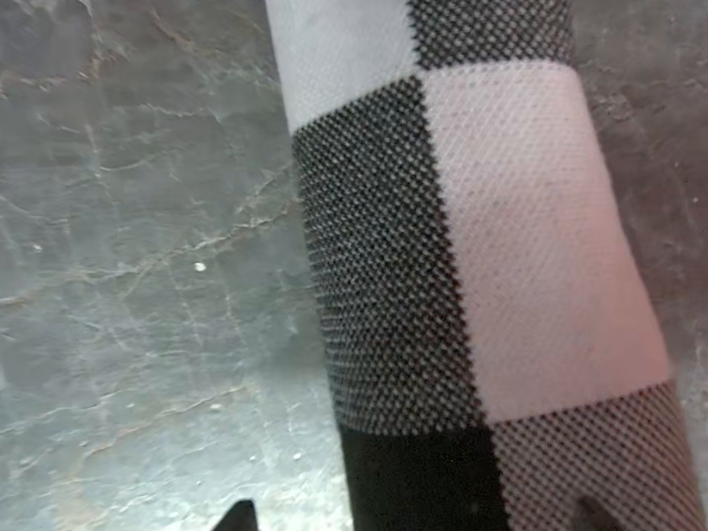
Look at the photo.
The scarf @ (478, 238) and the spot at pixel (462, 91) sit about 32 mm from each other.
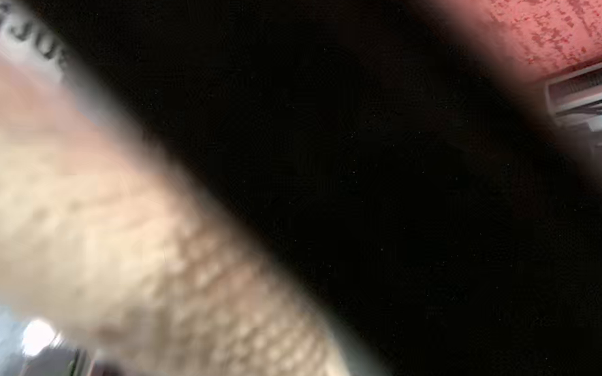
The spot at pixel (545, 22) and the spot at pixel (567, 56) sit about 57 mm from each other.
